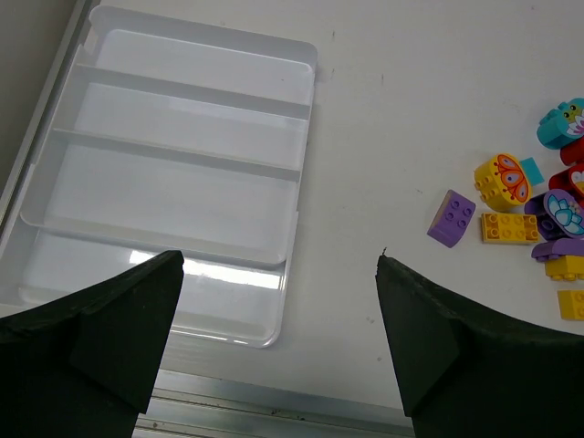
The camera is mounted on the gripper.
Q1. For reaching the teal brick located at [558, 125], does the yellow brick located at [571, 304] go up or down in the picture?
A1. up

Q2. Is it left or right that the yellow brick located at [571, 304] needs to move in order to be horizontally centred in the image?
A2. left

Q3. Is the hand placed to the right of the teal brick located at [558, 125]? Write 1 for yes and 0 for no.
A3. 0

